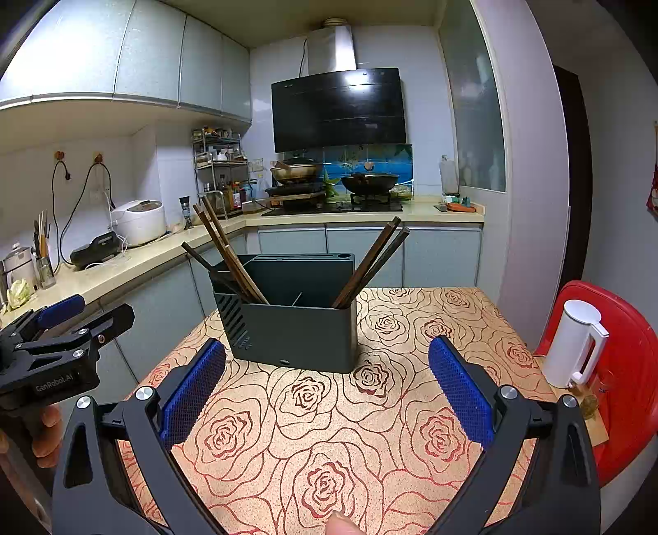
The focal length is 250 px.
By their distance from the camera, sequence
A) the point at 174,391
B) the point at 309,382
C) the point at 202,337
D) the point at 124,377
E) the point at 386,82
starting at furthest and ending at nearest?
the point at 386,82, the point at 124,377, the point at 202,337, the point at 309,382, the point at 174,391

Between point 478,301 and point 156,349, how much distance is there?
98.9 centimetres

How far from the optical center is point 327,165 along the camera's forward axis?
1613 millimetres

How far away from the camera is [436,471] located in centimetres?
18.3

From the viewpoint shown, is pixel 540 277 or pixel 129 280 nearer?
pixel 129 280

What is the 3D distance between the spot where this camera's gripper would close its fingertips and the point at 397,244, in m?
0.154

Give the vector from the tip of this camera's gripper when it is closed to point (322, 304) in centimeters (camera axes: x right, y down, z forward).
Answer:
(-0.8, 1.4, 24.0)

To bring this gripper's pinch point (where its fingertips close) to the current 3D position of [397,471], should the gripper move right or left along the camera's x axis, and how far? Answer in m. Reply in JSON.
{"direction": "right", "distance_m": 0.072}

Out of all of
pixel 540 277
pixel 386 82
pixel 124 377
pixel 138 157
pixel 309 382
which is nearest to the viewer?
pixel 309 382

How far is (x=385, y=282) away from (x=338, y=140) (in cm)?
91.9

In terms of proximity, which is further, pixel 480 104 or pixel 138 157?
pixel 138 157

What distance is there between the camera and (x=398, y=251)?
1148 mm

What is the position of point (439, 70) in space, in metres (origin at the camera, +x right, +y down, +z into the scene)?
(0.757, -1.343, 1.176)

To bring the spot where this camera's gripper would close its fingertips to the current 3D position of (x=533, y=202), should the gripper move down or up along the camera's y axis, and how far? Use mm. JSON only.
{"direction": "up", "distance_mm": 282}

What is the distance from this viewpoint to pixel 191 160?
4.240 feet

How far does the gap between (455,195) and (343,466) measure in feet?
5.129

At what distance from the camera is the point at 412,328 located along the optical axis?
0.447 meters

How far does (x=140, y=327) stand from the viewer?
0.649 m

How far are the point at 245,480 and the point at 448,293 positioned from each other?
1.825ft

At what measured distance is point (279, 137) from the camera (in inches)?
58.86

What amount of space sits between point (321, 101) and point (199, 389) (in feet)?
5.526

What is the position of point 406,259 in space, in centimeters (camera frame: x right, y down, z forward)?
(37.6, -5.2, 115.1)

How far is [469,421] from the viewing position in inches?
2.67

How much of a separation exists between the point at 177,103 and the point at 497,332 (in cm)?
152.8

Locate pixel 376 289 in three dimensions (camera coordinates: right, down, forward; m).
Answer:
(0.121, 0.048, 0.615)

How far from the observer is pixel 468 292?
1.806 ft

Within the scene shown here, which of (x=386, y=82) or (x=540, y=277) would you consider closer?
(x=540, y=277)
